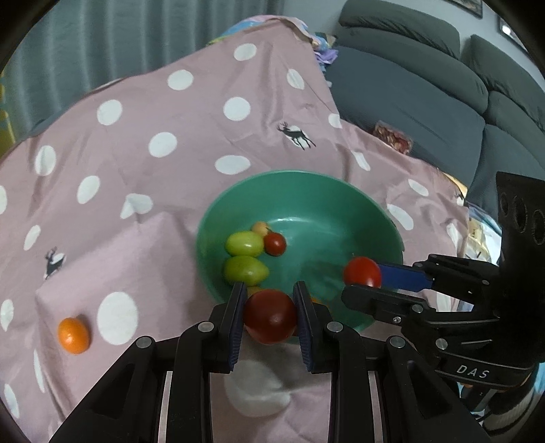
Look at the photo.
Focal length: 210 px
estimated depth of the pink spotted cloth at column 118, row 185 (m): 0.335
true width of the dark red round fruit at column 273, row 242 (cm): 2.7
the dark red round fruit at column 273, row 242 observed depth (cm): 25.5
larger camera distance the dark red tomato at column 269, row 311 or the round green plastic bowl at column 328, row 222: round green plastic bowl
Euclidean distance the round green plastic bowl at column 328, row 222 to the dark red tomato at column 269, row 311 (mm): 211
